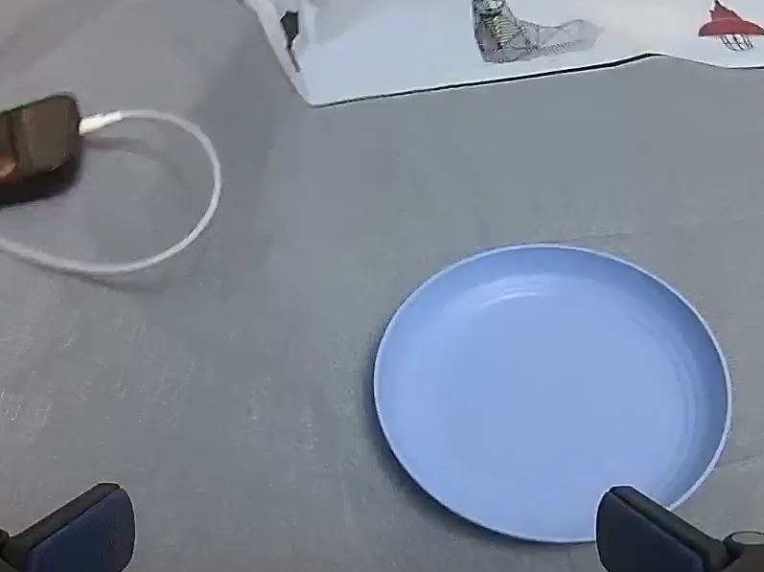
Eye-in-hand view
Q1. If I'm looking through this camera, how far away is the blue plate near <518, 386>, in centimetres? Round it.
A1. ~40 centimeters

